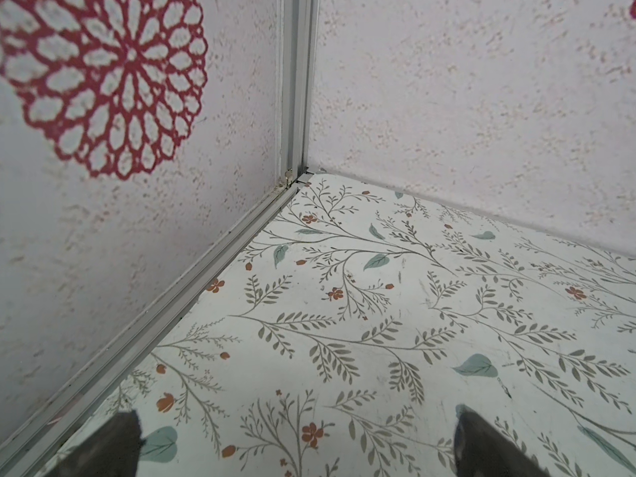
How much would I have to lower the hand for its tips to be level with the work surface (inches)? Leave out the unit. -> 5
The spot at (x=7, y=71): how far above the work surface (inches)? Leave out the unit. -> 6
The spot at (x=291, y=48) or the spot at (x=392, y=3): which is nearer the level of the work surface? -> spot at (x=291, y=48)
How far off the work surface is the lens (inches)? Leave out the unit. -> 8
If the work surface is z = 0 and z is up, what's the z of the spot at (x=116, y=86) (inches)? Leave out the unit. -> 6
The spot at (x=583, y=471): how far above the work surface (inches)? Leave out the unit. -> 0
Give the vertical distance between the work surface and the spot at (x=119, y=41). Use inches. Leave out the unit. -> 7
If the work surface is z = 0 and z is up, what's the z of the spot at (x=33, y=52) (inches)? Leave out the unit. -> 7
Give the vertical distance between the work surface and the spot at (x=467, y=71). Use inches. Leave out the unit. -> 5
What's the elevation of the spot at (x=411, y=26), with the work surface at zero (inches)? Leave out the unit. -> 6
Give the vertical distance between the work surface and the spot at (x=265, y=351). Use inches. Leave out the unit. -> 0
